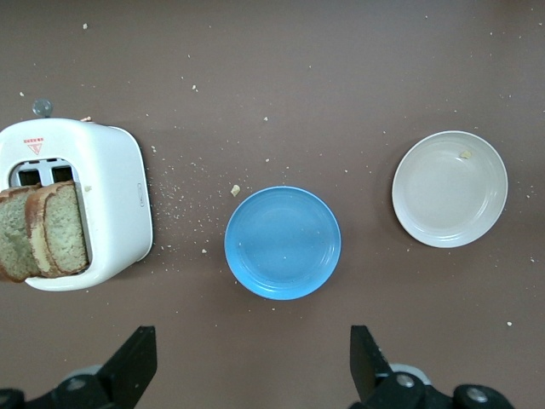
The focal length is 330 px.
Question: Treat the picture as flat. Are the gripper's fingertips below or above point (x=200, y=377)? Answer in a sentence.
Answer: In the picture, the gripper's fingertips are above point (x=200, y=377).

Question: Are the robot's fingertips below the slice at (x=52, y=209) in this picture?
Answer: Yes.

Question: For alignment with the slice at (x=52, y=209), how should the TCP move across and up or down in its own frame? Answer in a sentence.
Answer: Move 24.3 centimeters to the left and 4.3 centimeters up to align with the slice at (x=52, y=209).

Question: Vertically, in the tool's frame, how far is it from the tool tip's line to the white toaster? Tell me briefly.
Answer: A correction of 11.1 centimeters up.

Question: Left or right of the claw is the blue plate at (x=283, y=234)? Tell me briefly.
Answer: Right, as far as I can tell.

